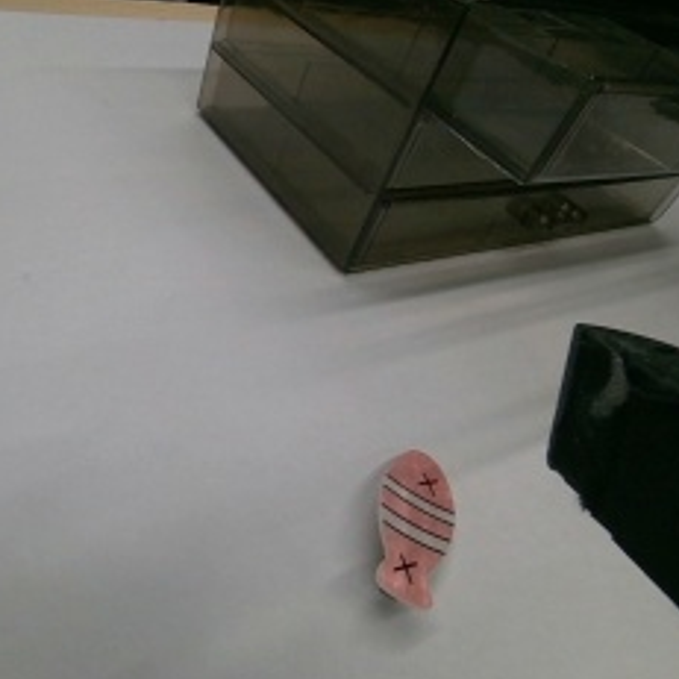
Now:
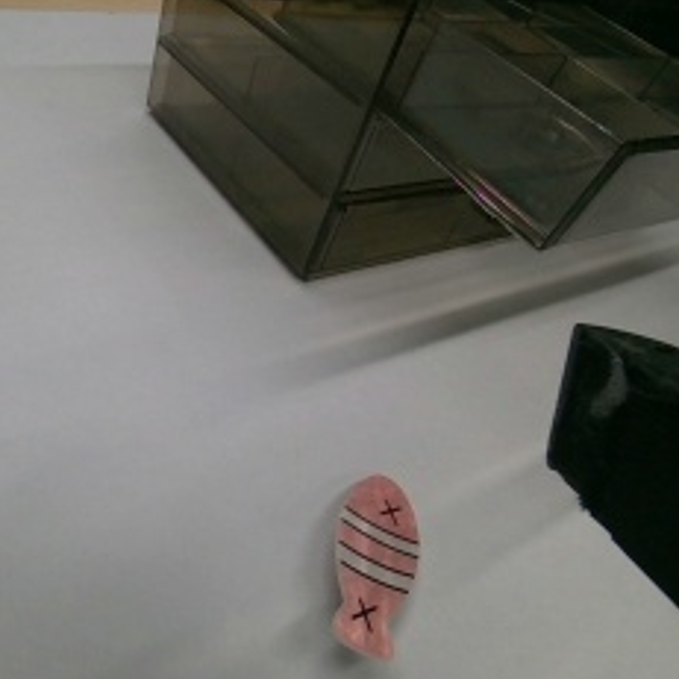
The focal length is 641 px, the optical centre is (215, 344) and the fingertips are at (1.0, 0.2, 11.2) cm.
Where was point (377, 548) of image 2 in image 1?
[417, 513]
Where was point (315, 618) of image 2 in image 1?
[358, 573]
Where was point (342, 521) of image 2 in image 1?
[384, 487]
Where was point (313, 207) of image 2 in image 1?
[358, 204]
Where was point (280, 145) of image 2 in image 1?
[328, 145]
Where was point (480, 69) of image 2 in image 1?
[524, 74]
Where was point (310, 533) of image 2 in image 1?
[345, 507]
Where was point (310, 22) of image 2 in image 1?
[361, 32]
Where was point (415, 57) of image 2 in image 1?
[462, 64]
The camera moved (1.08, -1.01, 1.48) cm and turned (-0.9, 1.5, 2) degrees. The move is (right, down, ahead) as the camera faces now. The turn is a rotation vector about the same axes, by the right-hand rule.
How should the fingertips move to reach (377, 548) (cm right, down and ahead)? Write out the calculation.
Match in image 1: (417, 513)
Lens distortion: small
Without the rotation = (417, 513) rotated by (0.9, -1.5, -2) degrees = (403, 494)
Disparity in y = 494 − 548 = -54 px
Pixels from centre = 494 − 344 = 150 px
Depth = (focal length × move down − pixels from centre × move ahead) / disparity = (641 × (-1.01) − 150 × 1.48) / (-54) = (-647.41 − 222) / (-54) = -869.41 / (-54) = 16.1 cm
Right of the camera = (x − centre x) × depth / focal length = (377 − 215) × 16.1 / 641 = 4.1 cm
Down from the camera = (y − centre y) × depth / focal length = (548 − 344) × 16.1 / 641 = 5.1 cm
From the fingertips = (right, down, depth) − fingertips = (4.1, 5.1, 16.1) − (1.0, 0.2, 11.2) = (3.1, 4.9, 4.9) cm
Between the fingers? no
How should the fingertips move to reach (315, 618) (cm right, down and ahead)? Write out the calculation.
Match in image 1: (358, 573)
Lens distortion: small
Without the rotation = (358, 573) rotated by (0.9, -1.5, -2) degrees = (347, 556)
Disparity in y = 556 − 618 = -62 px
Pixels from centre = 556 − 344 = 212 px
Depth = (focal length × move down − pixels from centre × move ahead) / disparity = (641 × (-1.01) − 212 × 1.48) / (-62) = (-647.41 − 313.76) / (-62) = -961.17 / (-62) = 15.5 cm
Right of the camera = (x − centre x) × depth / focal length = (315 − 215) × 15.5 / 641 = 2.4 cm
Down from the camera = (y − centre y) × depth / focal length = (618 − 344) × 15.5 / 641 = 6.6 cm
From the fingertips = (right, down, depth) − fingertips = (2.4, 6.6, 15.5) − (1.0, 0.2, 11.2) = (1.4, 6.4, 4.3) cm
Between the fingers? no
